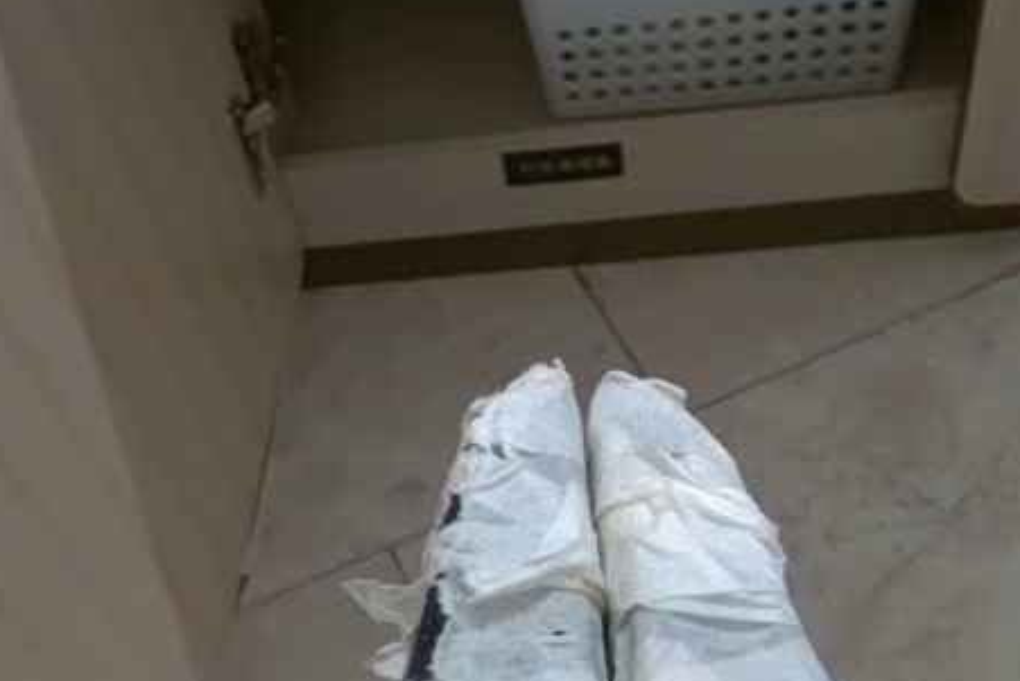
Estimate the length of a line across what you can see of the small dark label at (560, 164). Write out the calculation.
Physical span ≈ 7.1 cm
Endpoints: (506, 170), (623, 159)
Span in pixels = √((623 − 506)² + (170 − 159)²) = 118 px
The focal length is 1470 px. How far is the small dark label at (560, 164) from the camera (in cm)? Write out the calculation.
Depth = focal length × physical span ÷ span in pixels = 1470 × 7.1 ÷ 118 = 88.4 cm
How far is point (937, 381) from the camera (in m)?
0.876
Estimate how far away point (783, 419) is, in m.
0.879
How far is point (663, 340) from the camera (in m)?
0.925
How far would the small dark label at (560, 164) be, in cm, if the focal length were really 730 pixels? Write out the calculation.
Depth = focal length × physical span ÷ span in pixels = 730 × 7.1 ÷ 118 = 43.9 cm
